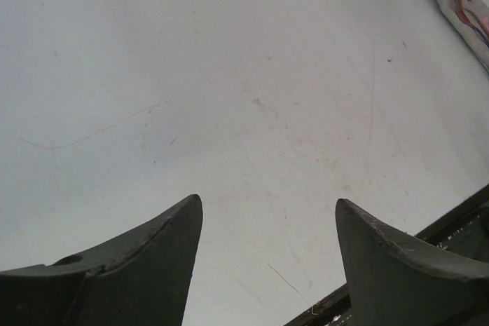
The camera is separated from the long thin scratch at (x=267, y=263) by 37.1cm.
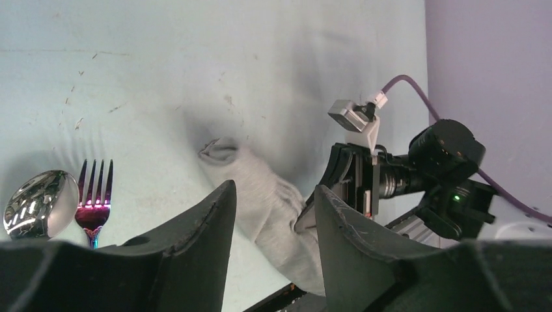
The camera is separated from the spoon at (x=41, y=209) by 20.6cm.
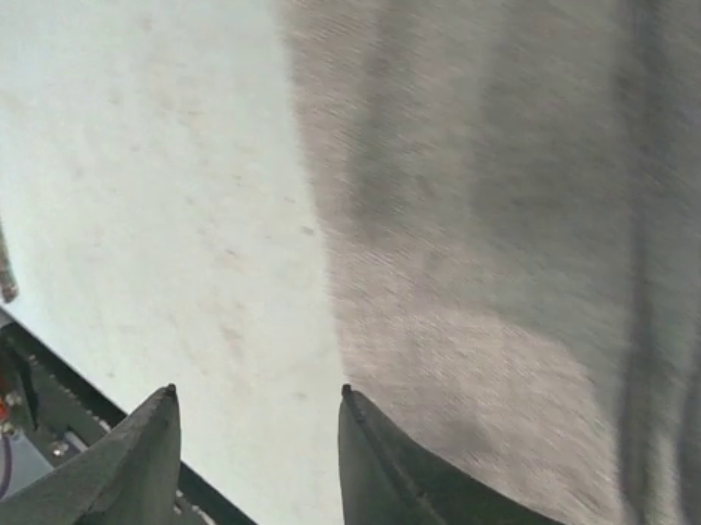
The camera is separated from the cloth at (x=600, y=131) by 12.8cm.
